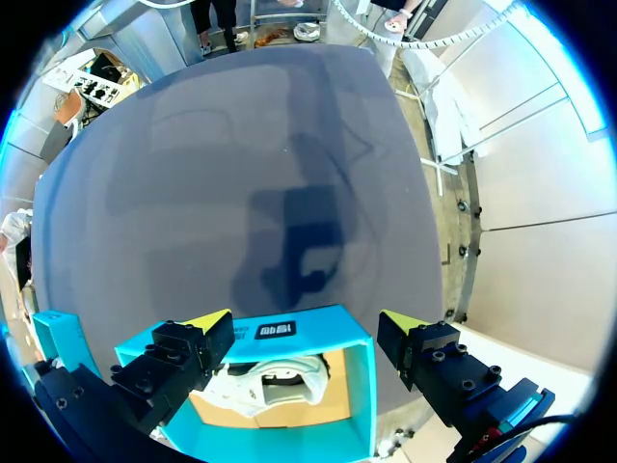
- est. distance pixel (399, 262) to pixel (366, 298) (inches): 4
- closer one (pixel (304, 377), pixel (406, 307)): pixel (304, 377)
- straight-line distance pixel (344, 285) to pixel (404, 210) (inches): 7
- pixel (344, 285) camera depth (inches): 13
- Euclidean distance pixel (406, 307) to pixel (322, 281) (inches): 7
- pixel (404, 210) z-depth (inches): 14
